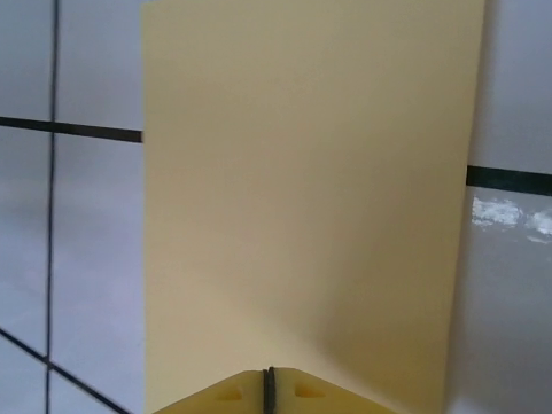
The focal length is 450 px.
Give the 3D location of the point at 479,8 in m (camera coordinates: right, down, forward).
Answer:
(0.039, -0.038, 0.090)

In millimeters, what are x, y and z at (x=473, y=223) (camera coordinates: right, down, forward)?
(40, 3, 92)

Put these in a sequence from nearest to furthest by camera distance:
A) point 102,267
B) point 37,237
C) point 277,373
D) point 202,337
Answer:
point 277,373, point 202,337, point 102,267, point 37,237

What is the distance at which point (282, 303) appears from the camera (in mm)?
119

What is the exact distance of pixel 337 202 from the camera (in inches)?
4.29

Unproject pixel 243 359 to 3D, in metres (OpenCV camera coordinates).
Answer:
(-0.009, 0.044, 0.127)

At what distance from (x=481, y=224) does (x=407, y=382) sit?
3.9cm

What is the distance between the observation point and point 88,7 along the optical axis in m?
0.159

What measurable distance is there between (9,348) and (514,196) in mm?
221

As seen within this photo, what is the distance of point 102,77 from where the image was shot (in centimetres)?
15.6

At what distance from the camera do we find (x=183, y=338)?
0.141 m

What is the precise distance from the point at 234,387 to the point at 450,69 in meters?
0.075

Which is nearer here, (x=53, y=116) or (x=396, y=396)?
(x=396, y=396)

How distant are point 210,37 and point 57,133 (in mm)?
82

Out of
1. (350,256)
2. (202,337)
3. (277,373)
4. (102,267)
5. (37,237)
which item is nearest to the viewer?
(277,373)

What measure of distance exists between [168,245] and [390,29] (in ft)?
0.290

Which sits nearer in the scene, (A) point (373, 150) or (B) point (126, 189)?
(A) point (373, 150)

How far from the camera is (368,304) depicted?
0.346 feet

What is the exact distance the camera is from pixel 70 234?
17.3 cm

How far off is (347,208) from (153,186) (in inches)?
2.66

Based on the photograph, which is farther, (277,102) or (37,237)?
(37,237)

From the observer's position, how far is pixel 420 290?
99 millimetres

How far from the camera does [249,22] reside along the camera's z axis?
0.121m
